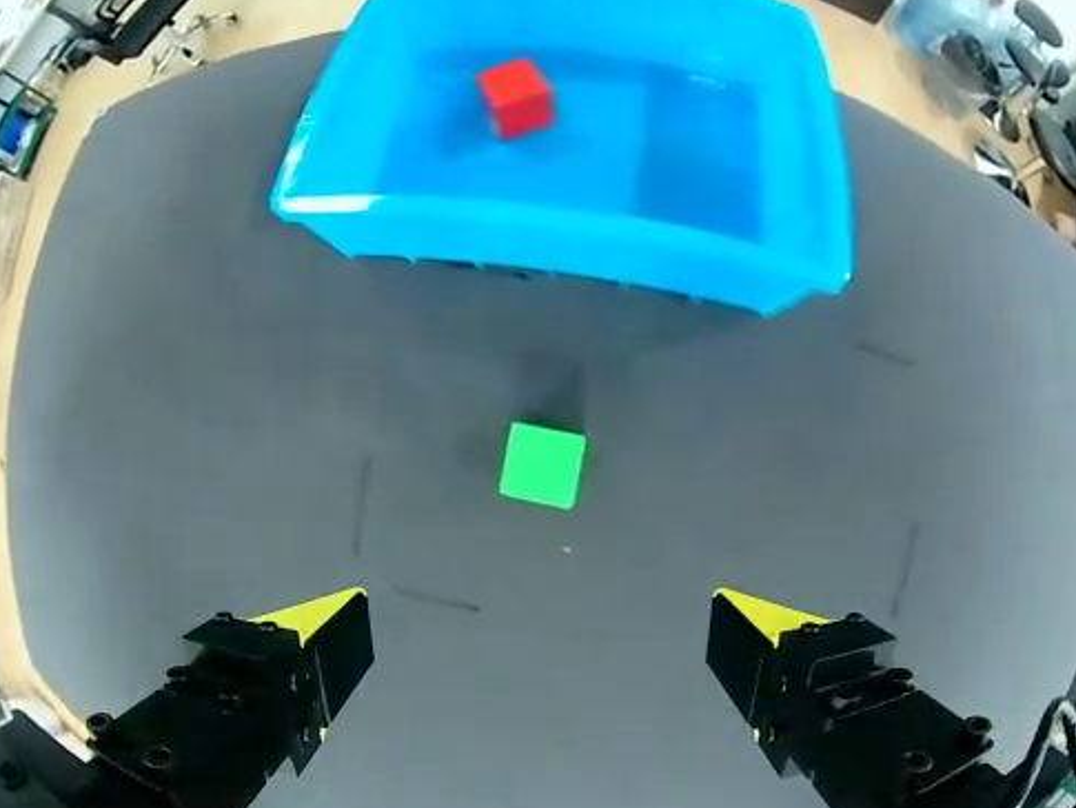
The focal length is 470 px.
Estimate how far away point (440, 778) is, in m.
0.214
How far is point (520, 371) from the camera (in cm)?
21.5
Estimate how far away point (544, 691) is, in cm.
21.2
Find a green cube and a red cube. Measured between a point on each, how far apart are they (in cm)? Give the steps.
Green cube: pixel (544, 456), depth ≈ 18.5 cm
Red cube: pixel (520, 96), depth ≈ 18.2 cm
Offset in the image plane ≈ 17.1 cm
Depth offset = 18.5 - 18.2 = 0.3 cm
Distance = √(offset in the image plane² + depth offset²) = √(17.1² + 0.3²) = 17.1 cm
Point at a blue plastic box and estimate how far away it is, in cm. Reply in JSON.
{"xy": [686, 174], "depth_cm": 20.9}
